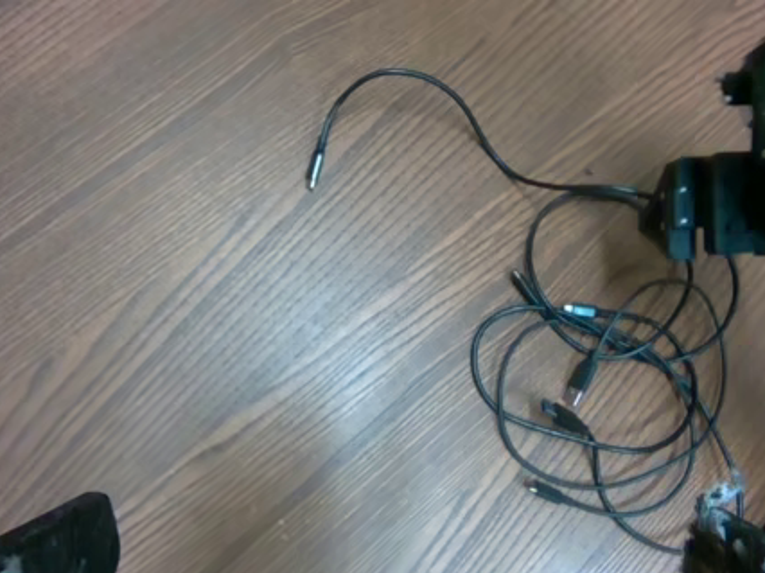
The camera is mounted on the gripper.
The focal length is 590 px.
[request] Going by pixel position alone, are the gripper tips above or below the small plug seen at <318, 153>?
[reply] The gripper tips appear below the small plug seen at <318, 153> in the picture.
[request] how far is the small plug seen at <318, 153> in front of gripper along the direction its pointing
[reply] Looks like 42.4 centimetres.
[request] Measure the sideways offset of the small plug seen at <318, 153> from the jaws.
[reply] It comes to 7.5 centimetres left.
